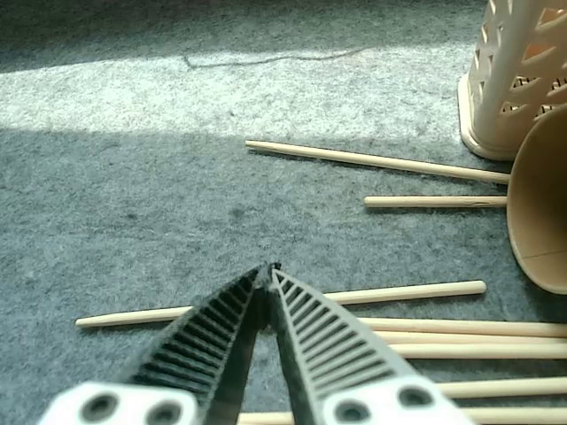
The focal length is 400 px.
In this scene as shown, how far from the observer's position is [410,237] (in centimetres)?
19.8

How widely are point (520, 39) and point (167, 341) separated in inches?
6.89

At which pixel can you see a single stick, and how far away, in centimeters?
(407, 293), 17.9 centimeters

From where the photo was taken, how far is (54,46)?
349 millimetres

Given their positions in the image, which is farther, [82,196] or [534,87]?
[82,196]

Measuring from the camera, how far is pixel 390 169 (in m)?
0.223

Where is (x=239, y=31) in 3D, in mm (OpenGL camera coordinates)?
(-34, 143, -320)

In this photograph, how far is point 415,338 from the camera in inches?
6.60

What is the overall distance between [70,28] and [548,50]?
372mm

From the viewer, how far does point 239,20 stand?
1.077ft

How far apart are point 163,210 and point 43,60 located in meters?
0.213

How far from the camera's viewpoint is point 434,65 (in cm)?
26.6

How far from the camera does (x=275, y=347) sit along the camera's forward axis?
0.177 meters

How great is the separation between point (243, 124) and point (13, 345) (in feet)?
0.574

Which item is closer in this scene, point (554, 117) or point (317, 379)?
point (317, 379)

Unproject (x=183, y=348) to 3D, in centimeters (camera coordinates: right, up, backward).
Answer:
(-2.3, -3.1, -9.2)

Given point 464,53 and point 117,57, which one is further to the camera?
point 117,57

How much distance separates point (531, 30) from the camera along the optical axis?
0.159m
